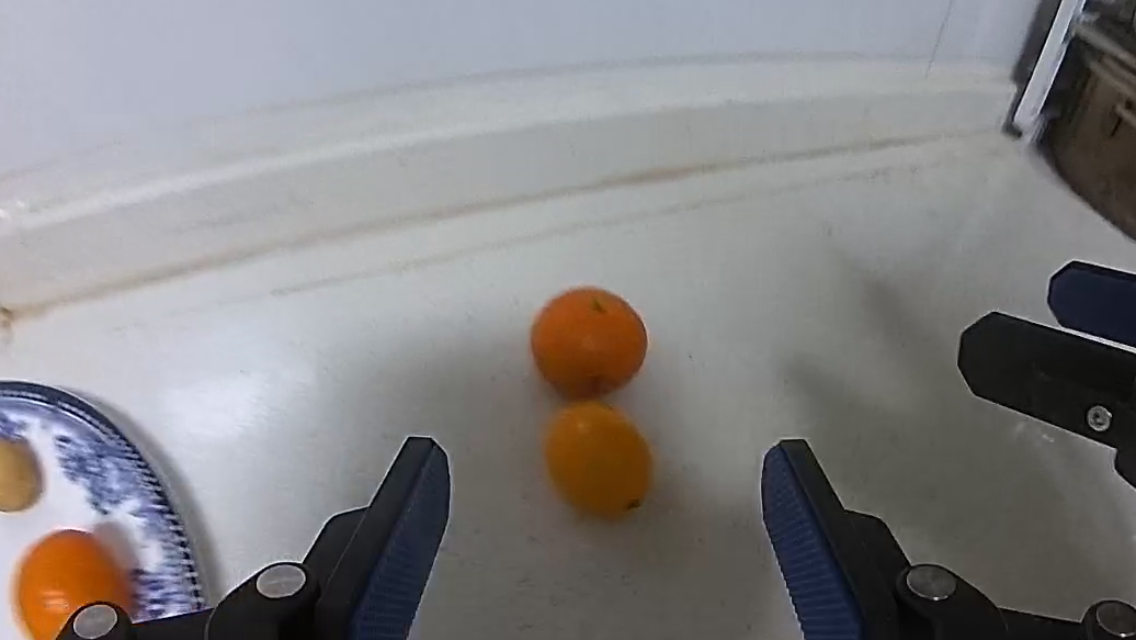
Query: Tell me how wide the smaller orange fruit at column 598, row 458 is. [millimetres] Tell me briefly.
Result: That'd be about 33 millimetres.
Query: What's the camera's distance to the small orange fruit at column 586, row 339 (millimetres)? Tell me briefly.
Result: Approximately 231 millimetres.
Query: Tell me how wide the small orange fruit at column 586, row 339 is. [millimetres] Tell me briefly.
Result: roughly 40 millimetres
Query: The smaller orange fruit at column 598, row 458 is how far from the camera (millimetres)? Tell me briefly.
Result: I'd say 198 millimetres.
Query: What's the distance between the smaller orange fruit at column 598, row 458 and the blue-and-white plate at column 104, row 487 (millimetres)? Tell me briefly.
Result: Around 167 millimetres, point to point.
